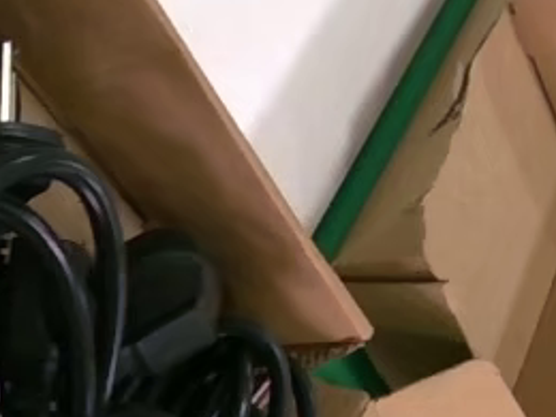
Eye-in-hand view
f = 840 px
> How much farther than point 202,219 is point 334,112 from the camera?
By about 11.2 cm.
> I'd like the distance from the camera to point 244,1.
The camera is 34.1 cm from point 244,1.
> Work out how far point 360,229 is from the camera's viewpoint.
Point 360,229 sits about 35.9 cm away.
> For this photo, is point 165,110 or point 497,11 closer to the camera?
Point 165,110 is nearer.
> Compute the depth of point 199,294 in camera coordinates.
I'd estimate 24.1 cm.
